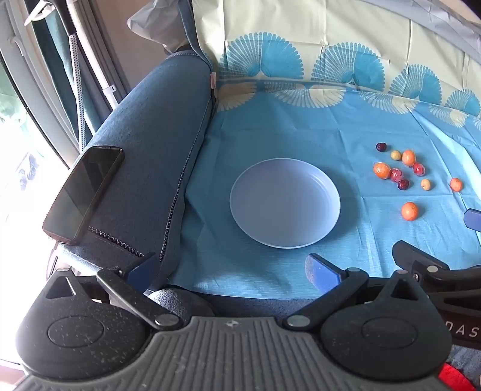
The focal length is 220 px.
The photo places the black phone near (69, 215) at a depth of 23.4 cm.
From the image, the width of the pale blue plate near (284, 202) is estimated at 19.7 cm.
